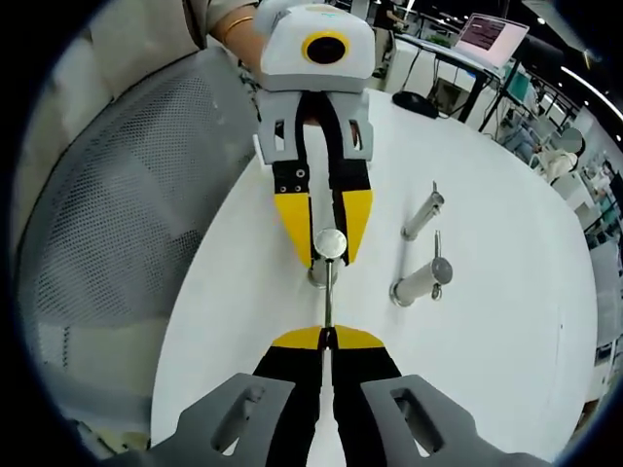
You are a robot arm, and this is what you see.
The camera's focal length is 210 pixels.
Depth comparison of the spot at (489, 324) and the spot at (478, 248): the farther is the spot at (478, 248).
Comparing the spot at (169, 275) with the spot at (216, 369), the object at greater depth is the spot at (169, 275).
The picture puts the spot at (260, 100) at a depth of 11.8 centimetres.
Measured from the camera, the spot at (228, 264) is 17.4 centimetres away.
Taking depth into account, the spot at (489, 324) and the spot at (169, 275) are 37.9 centimetres apart.
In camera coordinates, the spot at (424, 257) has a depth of 19.3 centimetres.
